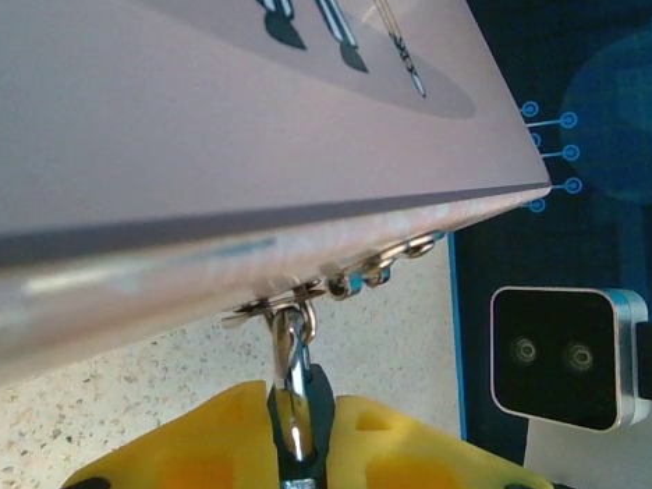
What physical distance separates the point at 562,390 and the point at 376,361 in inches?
9.81

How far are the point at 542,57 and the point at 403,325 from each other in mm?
367

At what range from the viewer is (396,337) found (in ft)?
1.491

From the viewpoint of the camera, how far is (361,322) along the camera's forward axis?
392 millimetres

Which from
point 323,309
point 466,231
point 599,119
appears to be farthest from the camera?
point 466,231

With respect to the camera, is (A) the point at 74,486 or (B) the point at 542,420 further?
(B) the point at 542,420

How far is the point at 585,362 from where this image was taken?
0.167m

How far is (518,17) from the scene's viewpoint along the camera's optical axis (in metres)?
0.628

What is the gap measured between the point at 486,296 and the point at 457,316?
43mm

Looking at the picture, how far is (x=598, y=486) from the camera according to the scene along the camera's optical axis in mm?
175

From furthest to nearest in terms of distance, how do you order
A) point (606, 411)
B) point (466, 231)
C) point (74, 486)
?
1. point (466, 231)
2. point (606, 411)
3. point (74, 486)

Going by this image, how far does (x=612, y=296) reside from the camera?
0.164m

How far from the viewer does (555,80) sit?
2.017ft

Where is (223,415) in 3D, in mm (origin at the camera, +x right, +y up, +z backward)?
(-15, -25, -80)

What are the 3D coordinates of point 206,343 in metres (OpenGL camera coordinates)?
(-0.053, -0.044, -0.240)

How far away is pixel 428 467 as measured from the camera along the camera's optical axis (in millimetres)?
72

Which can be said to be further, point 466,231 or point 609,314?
point 466,231

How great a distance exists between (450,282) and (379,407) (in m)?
0.579

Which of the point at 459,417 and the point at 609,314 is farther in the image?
the point at 459,417

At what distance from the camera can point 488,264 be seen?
2.163ft

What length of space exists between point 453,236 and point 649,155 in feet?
0.730

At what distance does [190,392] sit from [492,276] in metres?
0.500

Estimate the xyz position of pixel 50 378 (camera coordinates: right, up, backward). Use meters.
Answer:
(-0.088, -0.043, -0.170)
